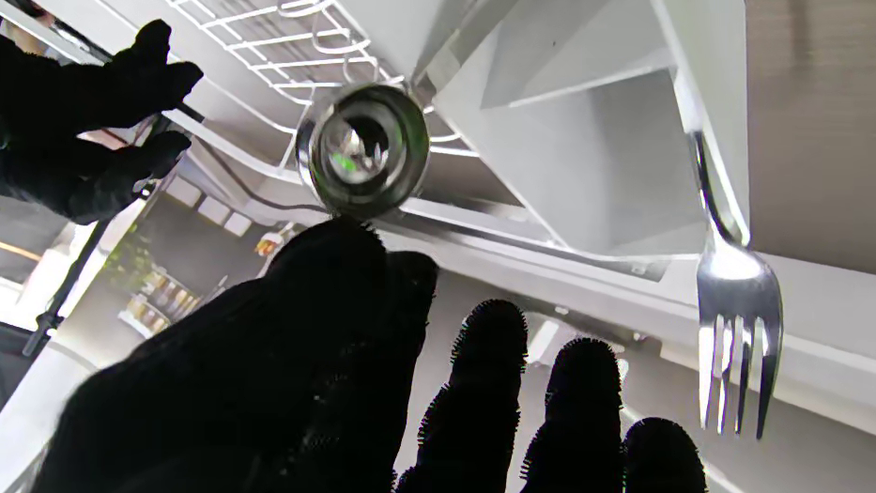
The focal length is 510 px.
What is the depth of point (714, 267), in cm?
15.0
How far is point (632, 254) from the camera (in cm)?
16.9
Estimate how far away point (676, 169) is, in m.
0.166
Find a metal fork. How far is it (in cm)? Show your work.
Location: (738, 283)
Edge pixels: (698, 286), (777, 283)
Apparent size = √((777 - 698)² + (286 - 283)²) = 79 px
Actual size ≈ 2.2 cm
Distance from the camera = focal length · actual size / apparent size = 510 · 2.2 / 79 = 14.2 cm
